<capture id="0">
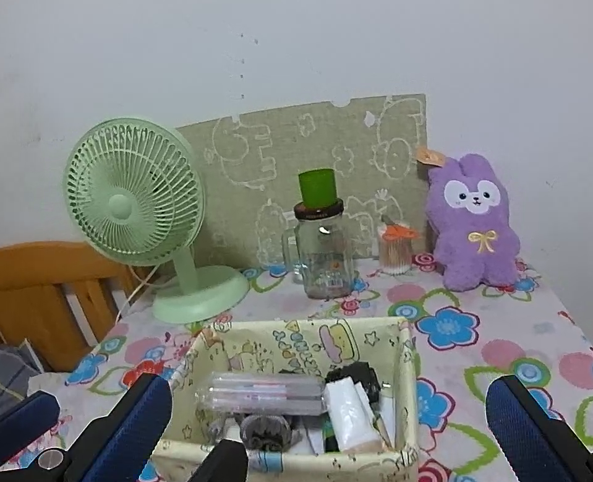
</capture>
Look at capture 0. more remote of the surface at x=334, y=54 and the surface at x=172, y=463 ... surface at x=334, y=54
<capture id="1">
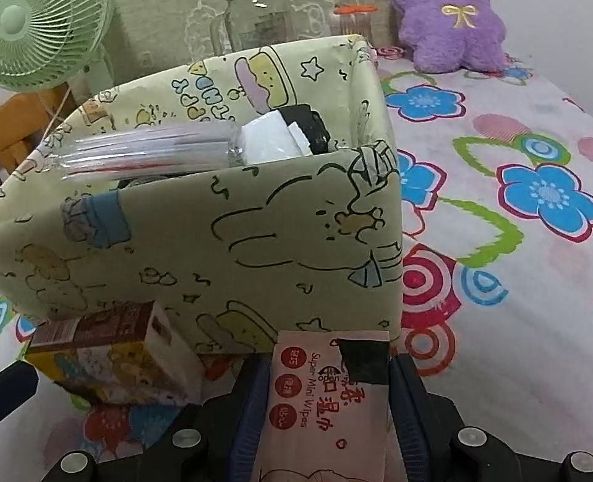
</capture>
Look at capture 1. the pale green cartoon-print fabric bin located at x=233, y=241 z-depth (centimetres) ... 11.7
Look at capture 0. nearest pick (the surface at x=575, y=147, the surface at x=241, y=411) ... surface at x=241, y=411
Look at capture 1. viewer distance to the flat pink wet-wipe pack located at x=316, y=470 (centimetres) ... 9.2
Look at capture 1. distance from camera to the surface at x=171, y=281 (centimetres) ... 13.4
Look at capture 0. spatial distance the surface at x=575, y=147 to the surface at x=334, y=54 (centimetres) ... 46.2
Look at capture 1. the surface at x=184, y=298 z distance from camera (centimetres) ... 13.9
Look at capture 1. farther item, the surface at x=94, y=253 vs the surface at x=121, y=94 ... surface at x=121, y=94
